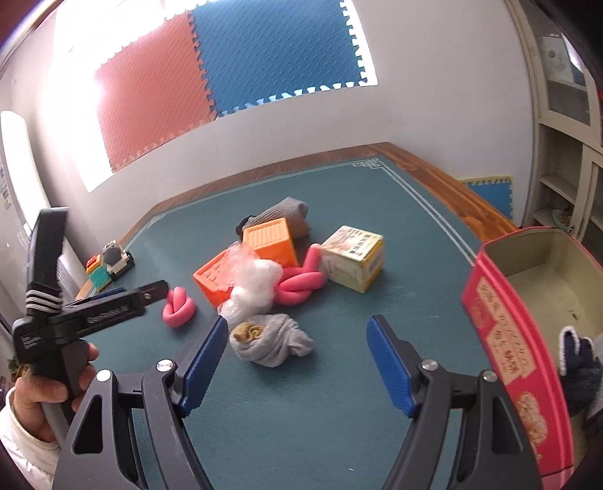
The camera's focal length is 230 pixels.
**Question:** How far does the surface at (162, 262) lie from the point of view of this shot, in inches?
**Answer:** 15.5 in

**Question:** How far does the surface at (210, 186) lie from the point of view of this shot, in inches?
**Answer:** 29.5 in

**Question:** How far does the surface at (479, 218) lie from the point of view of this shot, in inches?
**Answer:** 10.7 in

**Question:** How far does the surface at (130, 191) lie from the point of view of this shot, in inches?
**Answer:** 32.0 in

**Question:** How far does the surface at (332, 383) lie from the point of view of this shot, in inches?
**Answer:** 6.4 in

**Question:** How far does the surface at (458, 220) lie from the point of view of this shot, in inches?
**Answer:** 10.9 in

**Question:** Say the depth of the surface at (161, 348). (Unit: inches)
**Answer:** 8.9 in

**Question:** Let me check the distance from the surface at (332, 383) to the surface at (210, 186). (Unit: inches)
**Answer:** 29.9 in

